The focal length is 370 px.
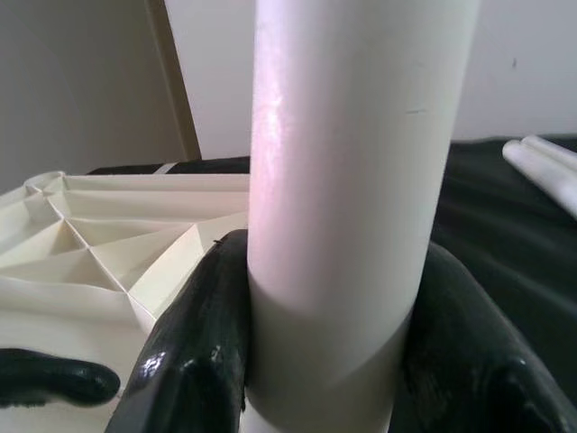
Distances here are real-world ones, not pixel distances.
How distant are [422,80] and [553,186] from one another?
1.138ft

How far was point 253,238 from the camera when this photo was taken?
67mm

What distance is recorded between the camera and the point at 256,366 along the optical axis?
72 millimetres

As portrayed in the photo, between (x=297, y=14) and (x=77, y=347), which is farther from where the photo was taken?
(x=77, y=347)

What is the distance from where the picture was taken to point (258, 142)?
6.4cm

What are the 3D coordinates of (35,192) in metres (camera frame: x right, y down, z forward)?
(-0.329, -0.022, 0.473)

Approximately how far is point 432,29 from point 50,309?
0.967 feet

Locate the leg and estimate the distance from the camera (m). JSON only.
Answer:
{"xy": [352, 180], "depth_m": 0.056}

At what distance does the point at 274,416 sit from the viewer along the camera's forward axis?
0.237 feet

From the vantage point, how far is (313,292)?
6.0 cm

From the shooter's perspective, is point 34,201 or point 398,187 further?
point 34,201

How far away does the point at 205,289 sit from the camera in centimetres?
6.5

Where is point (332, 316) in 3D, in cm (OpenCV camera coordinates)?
(0.8, 1.8, 6.1)

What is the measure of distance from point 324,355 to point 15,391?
140 mm

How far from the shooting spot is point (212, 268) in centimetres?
7.0

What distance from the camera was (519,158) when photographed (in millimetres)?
390
